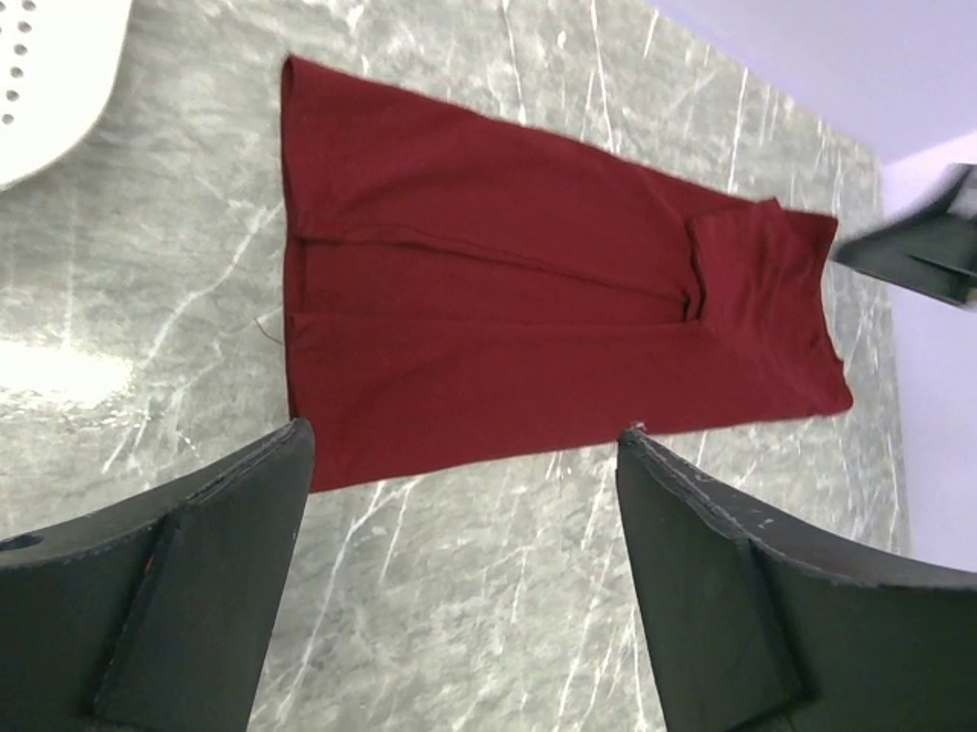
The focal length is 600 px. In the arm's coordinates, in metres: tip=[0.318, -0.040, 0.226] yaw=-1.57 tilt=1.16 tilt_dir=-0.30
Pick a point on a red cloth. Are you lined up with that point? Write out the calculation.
Red cloth: at (507, 290)
Spot straight below the gripper: (254, 460)
Offset right in the image ≈ 0.164 m
Offset up in the image ≈ 0.127 m
Image right, in the arm's axes = (cos(yaw), sin(yaw)) = (cos(-1.57), sin(-1.57)) = (0.001, -1.000)
Image up, in the arm's axes = (-sin(yaw), cos(yaw)) = (1.000, 0.001)
Move = offset right · image right + offset up · image up = 0.164 · (0.001, -1.000) + 0.127 · (1.000, 0.001) = (0.127, -0.164) m
New position = tip + move = (0.318, -0.040) + (0.127, -0.164) = (0.445, -0.204) m
Distance to move = √(0.127² + (-0.164)²) = 0.207 m
Lined up (within 0.02 m)? 0.207 ≥ 0.02, so no
